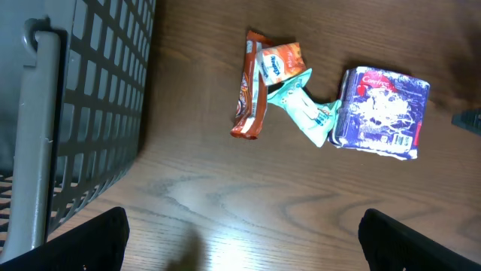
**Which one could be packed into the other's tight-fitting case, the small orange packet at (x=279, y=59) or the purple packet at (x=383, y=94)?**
the small orange packet

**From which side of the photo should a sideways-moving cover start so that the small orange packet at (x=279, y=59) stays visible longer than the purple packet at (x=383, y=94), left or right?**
right

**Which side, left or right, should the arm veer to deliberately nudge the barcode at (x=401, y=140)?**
right

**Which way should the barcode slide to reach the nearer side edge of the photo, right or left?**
right

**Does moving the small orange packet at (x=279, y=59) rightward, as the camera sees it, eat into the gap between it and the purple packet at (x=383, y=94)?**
yes

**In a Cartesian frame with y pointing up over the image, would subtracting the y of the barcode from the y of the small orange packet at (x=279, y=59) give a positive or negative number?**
positive

